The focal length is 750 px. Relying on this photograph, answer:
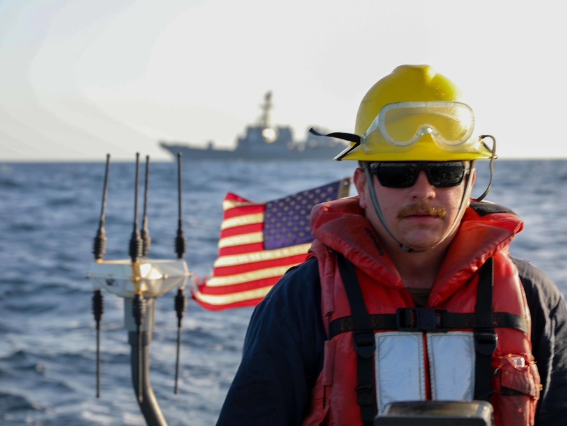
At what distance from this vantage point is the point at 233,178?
195 feet

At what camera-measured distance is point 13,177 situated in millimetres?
62311

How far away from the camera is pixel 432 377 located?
2364mm

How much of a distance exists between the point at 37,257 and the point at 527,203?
23551mm

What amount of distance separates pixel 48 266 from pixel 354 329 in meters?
16.2

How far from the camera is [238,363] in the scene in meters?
9.57

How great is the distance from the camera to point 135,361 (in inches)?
186

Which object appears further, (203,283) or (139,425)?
(139,425)

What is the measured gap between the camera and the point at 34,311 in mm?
12693

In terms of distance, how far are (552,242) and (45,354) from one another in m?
14.9

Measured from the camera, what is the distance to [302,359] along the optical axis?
2372 millimetres

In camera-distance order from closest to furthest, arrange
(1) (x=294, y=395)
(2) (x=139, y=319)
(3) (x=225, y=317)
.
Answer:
1. (1) (x=294, y=395)
2. (2) (x=139, y=319)
3. (3) (x=225, y=317)

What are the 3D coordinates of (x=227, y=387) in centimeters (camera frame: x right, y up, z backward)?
(-64, -198, -853)

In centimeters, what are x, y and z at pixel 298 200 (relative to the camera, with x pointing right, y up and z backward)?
(13, 10, -614)

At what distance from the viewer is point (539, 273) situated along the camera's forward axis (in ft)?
8.48

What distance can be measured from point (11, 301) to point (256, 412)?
12.3 meters

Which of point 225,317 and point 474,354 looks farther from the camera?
point 225,317

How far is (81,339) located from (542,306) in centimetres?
898

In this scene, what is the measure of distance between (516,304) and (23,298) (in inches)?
498

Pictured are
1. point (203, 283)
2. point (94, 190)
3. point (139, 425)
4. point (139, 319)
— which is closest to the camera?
point (139, 319)

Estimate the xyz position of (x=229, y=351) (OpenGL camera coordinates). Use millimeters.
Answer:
(-711, -1838, -9978)

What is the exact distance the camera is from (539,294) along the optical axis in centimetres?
251

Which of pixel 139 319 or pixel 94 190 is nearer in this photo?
pixel 139 319
